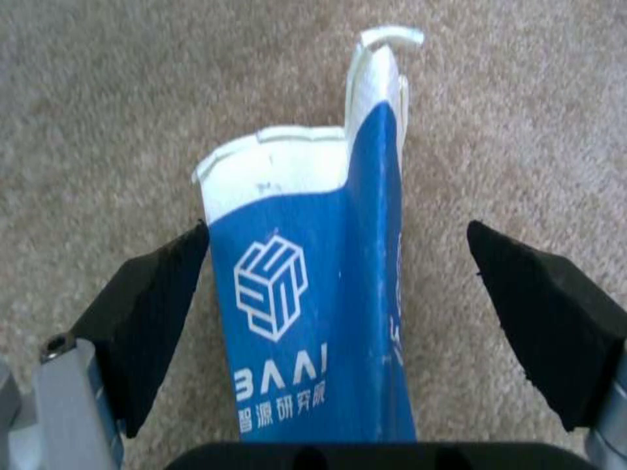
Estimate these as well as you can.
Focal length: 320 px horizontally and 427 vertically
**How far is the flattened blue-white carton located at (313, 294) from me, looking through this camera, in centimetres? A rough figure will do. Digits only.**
11

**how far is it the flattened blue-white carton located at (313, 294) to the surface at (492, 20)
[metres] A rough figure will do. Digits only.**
0.22

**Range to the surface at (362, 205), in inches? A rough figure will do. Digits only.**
4

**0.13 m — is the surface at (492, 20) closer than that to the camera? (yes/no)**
No

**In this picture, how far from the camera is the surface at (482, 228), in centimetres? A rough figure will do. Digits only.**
12

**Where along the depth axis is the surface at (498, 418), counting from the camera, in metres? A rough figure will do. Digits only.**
0.16

